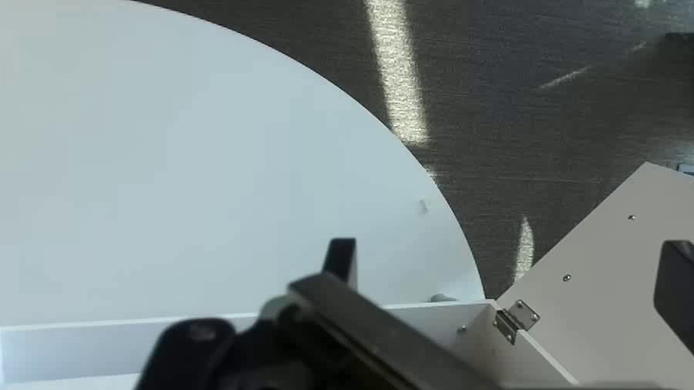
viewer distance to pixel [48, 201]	58.4 cm
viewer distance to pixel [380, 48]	143.4 cm
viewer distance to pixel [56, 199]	58.5 cm
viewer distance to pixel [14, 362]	56.5 cm
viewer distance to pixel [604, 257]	60.4 cm
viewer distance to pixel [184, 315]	64.0 cm
